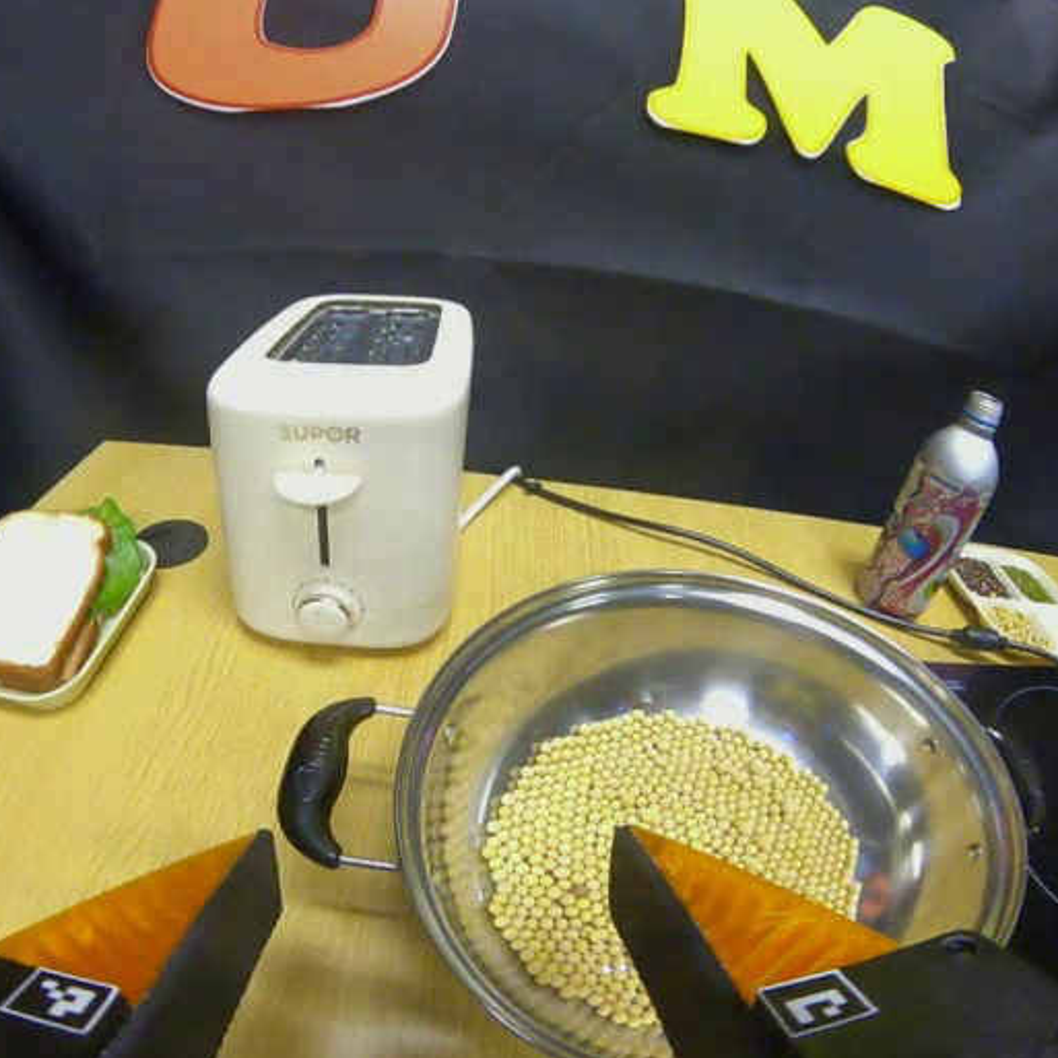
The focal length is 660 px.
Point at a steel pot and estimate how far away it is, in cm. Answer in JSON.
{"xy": [720, 652], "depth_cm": 30.0}
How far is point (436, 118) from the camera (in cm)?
41.6
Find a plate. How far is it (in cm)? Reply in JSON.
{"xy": [36, 700], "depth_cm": 26.0}
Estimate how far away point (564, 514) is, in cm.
47.2
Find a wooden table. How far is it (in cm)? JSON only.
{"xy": [15, 797], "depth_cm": 23.2}
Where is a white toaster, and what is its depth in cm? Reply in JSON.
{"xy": [341, 473], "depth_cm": 26.9}
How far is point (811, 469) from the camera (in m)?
0.605
